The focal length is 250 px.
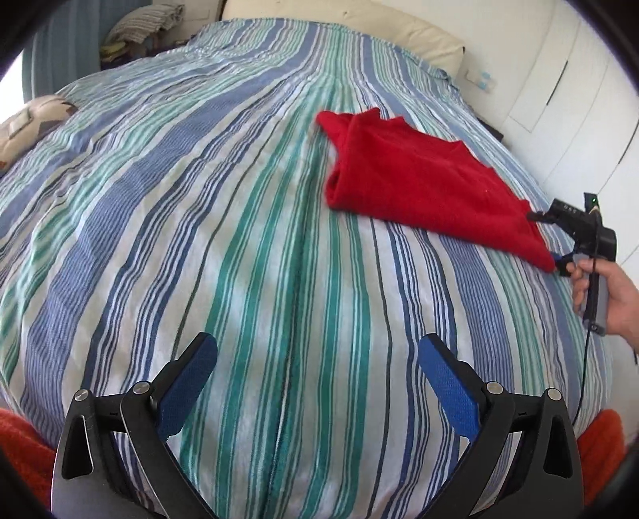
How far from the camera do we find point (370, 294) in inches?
6.33

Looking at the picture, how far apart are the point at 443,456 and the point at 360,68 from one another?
127.2 cm

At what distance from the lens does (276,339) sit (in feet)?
0.423

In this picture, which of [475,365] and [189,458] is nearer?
[189,458]

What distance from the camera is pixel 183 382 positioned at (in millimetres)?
72

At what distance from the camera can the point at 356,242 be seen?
0.186m

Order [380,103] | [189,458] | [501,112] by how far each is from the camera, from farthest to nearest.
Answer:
[501,112] > [380,103] > [189,458]

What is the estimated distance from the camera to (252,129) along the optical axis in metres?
0.255

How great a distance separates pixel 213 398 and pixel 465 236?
25.9cm

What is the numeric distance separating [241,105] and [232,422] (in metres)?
0.375

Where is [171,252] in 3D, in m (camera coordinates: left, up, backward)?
(0.094, 0.009, -0.141)

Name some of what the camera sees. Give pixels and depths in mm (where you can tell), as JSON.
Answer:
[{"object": "striped bedspread", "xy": [239, 239], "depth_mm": 160}, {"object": "cream padded headboard", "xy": [359, 24]}]

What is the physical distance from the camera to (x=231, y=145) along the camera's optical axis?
0.739 ft

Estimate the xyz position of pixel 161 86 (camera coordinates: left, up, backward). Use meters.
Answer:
(0.315, 0.365, -0.327)

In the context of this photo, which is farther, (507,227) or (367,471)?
(507,227)

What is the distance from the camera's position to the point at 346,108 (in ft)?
1.219

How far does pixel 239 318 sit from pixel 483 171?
44.7 cm

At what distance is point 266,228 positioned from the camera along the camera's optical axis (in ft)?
0.563
